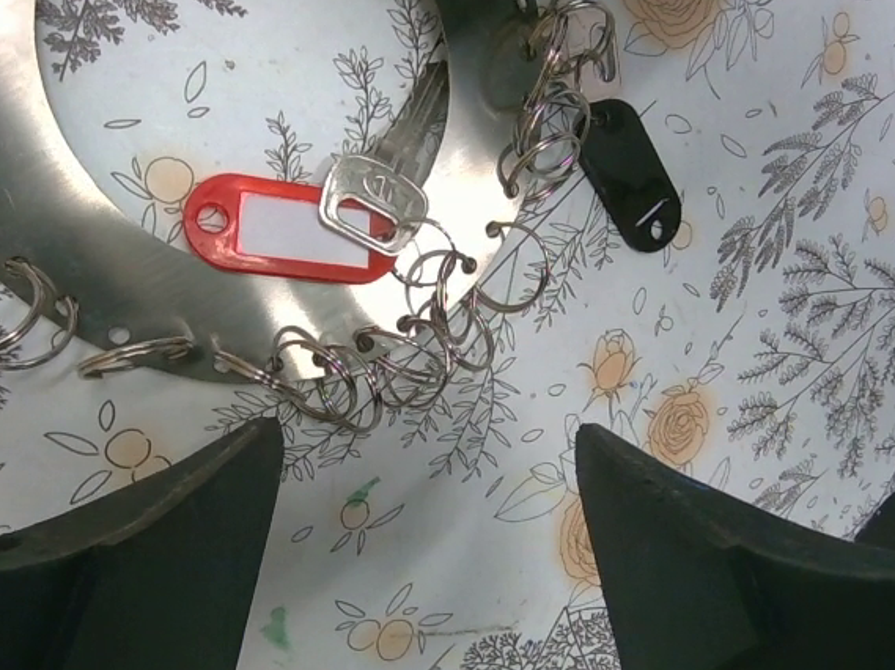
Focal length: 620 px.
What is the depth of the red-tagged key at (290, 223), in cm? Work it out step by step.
True size ≈ 2.1 cm
Opposite edges: (284, 275), (295, 183)
Size in the image = √((295 - 284)² + (275 - 183)²) = 93 px
Depth = focal length × true size / size in the image = 620 × 2.1 / 93 = 14.0 cm
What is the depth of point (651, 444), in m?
0.204
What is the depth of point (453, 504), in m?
0.177
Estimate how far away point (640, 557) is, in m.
0.104
